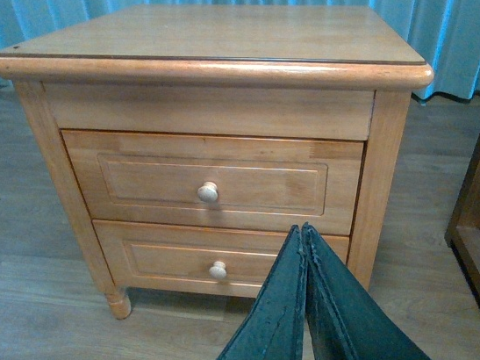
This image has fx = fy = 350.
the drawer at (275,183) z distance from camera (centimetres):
43.4
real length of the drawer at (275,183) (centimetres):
36.4
